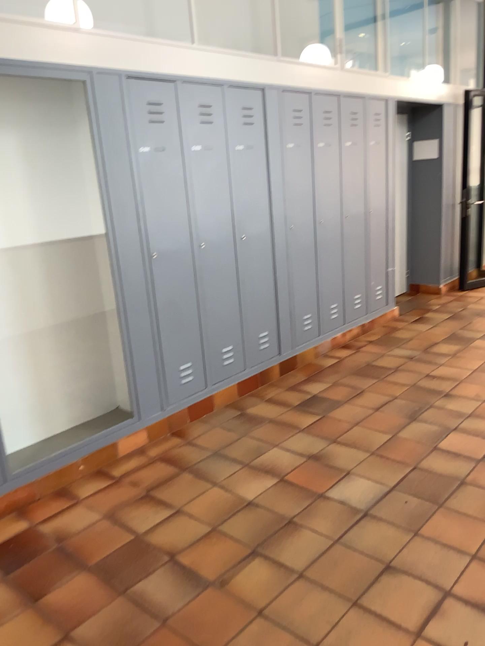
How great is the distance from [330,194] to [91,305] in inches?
92.3

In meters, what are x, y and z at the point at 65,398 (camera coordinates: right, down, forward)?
(-1.11, 0.52, 3.39)

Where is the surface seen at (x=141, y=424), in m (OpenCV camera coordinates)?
(-0.61, 0.66, 3.30)

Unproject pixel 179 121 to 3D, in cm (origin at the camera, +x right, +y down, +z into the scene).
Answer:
(-38, -120, 332)

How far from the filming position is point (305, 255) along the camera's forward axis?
14.7ft

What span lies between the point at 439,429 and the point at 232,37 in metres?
3.27

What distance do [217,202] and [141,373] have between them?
4.16ft

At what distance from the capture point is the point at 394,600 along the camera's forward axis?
2.01 meters

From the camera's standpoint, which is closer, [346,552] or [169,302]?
[346,552]

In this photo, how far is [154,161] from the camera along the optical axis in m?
3.22

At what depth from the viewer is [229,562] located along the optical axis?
2275mm

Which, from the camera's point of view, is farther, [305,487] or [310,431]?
[310,431]

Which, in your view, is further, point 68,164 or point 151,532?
point 68,164

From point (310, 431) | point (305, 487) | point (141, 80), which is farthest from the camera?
point (310, 431)

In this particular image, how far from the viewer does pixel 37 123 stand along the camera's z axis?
9.92 feet

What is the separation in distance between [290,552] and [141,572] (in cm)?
63

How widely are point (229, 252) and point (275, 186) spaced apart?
2.30 ft

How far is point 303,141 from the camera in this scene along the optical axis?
430cm

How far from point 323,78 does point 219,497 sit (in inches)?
133

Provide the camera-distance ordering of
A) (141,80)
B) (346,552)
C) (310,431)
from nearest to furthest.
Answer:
(346,552), (141,80), (310,431)

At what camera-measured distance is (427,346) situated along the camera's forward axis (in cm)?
478

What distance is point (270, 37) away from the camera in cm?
453

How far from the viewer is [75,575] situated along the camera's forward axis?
89.4 inches
